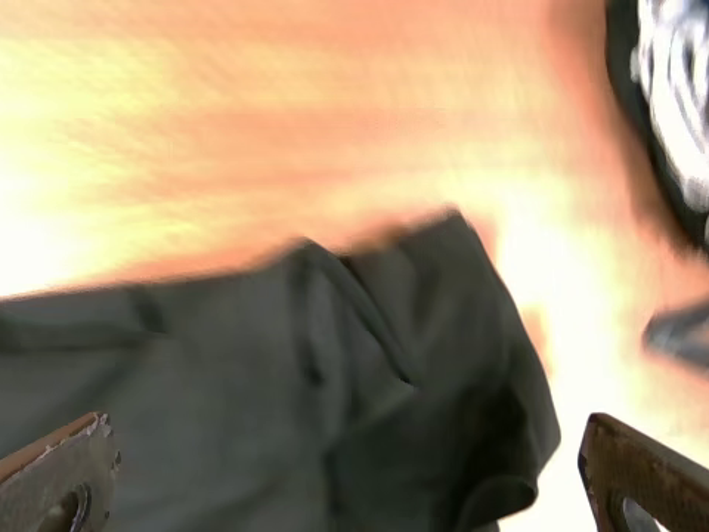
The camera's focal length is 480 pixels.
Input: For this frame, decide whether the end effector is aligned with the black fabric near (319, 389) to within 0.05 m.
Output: No
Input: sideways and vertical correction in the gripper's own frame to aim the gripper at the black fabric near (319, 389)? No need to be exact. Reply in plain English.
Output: The sideways and vertical offset from the gripper's axis to the black fabric near (319, 389) is 0.02 m to the left and 0.09 m down.
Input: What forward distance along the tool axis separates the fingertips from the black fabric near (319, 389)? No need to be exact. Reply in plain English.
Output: The black fabric near (319, 389) lies ahead of the gripper tips, along the gripper axis, by 0.12 m.
